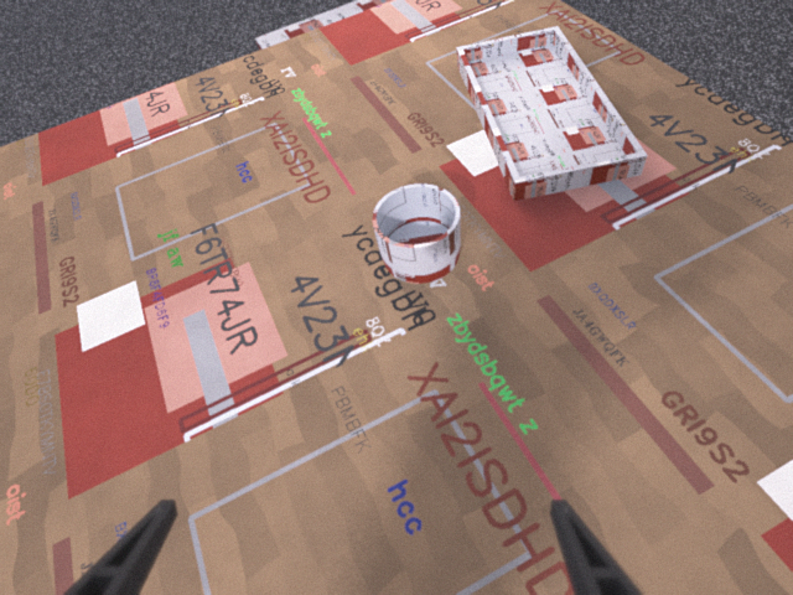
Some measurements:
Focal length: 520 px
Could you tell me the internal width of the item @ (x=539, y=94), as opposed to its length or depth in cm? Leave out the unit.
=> 9
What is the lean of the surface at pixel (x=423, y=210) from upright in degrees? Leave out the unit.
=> 2
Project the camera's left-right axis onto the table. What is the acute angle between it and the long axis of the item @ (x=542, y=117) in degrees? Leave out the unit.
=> 81
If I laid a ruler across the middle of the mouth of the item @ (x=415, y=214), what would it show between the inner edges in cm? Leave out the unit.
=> 5
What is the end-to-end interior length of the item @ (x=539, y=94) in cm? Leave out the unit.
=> 19
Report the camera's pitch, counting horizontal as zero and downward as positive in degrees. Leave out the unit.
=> 54
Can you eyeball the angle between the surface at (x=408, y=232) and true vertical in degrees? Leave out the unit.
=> 89
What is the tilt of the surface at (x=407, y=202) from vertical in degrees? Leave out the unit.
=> 1
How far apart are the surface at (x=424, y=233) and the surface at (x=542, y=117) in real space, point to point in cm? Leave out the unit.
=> 16
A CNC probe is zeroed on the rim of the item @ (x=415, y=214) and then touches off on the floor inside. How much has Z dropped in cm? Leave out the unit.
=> 3
